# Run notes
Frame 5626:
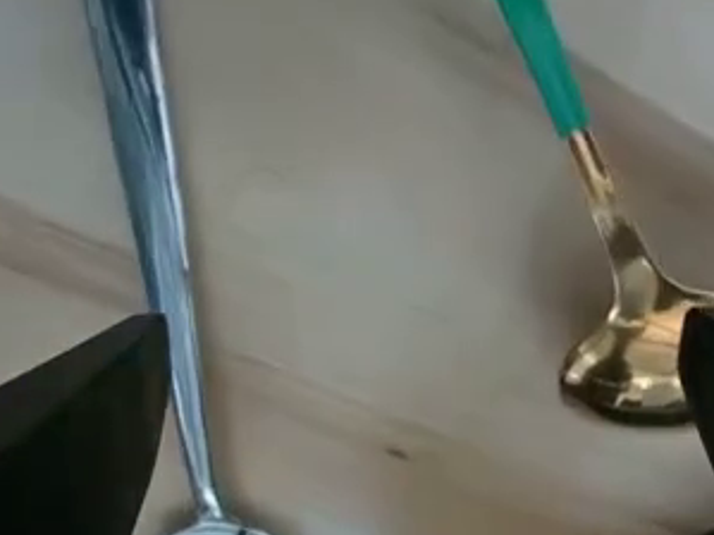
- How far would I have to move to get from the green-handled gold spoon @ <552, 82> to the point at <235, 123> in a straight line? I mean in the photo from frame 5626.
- 5.3 cm
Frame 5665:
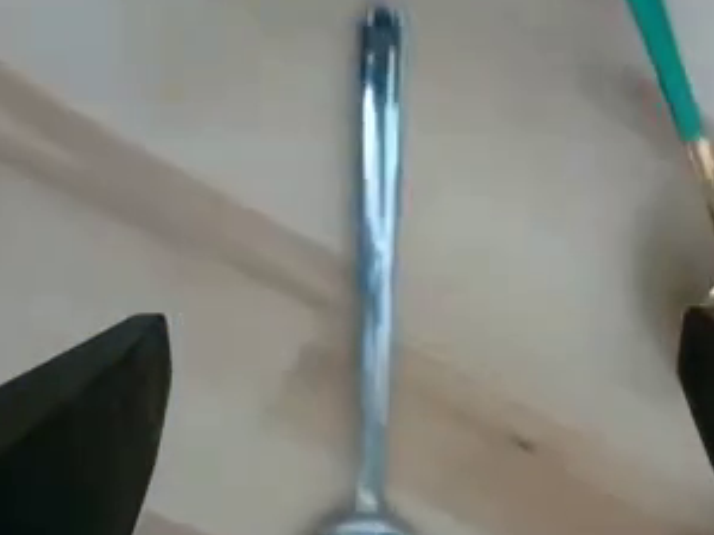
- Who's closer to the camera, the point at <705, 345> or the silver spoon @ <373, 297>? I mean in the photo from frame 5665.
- the point at <705, 345>
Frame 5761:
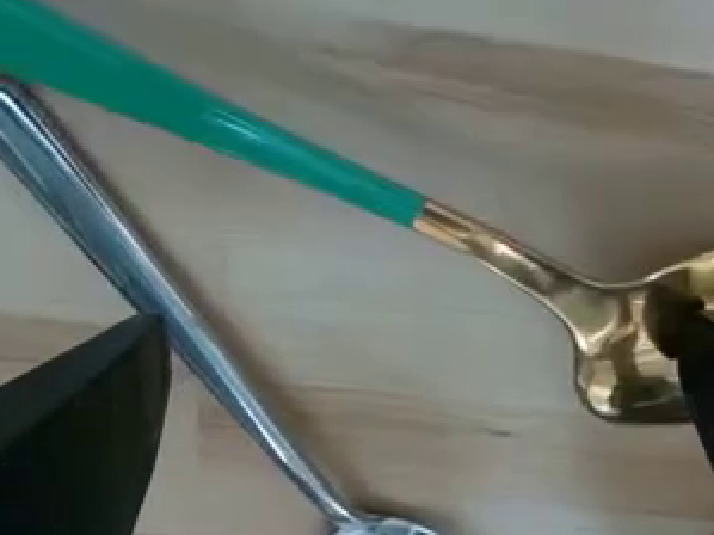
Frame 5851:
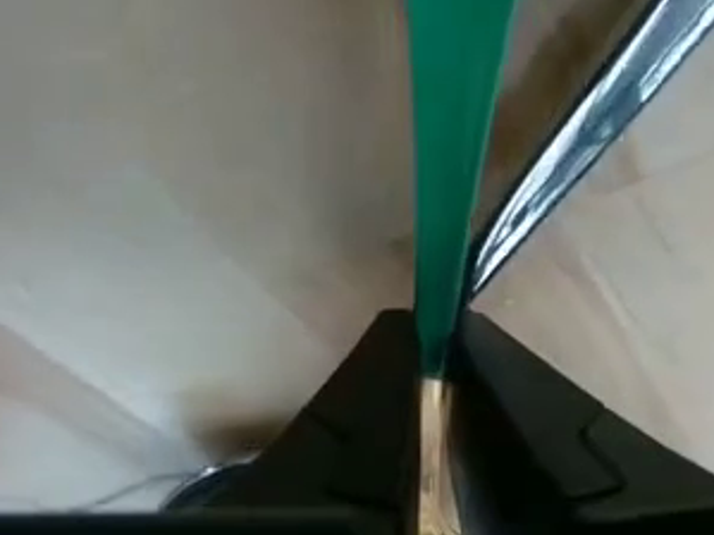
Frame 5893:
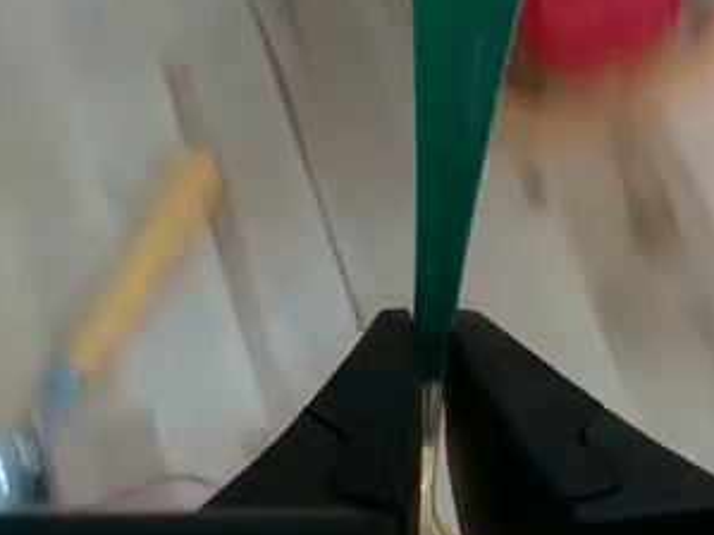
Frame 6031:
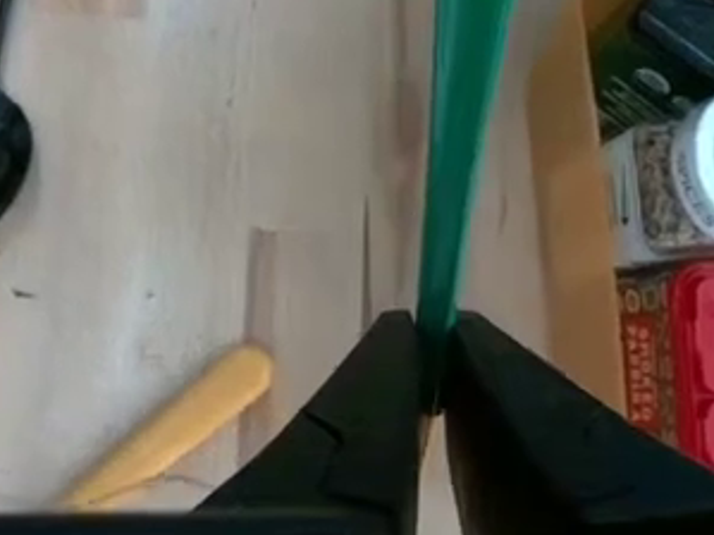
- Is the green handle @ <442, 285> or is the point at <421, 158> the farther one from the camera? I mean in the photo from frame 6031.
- the point at <421, 158>
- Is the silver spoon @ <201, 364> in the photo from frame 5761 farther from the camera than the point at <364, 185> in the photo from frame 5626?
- yes
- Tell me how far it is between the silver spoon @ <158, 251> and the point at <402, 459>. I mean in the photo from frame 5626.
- 7.9 cm
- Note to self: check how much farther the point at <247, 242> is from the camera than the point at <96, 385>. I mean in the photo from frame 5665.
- 10.8 cm
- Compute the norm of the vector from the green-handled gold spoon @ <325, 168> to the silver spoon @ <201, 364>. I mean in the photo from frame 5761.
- 6.0 cm
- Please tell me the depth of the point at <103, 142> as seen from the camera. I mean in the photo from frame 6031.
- 28.8 cm
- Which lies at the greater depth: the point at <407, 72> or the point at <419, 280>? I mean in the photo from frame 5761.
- the point at <419, 280>
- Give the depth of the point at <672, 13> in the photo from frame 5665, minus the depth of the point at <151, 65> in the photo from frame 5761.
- 5.7 cm
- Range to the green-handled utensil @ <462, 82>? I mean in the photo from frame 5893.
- 8.4 cm
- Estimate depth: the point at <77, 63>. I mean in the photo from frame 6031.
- 29.0 cm
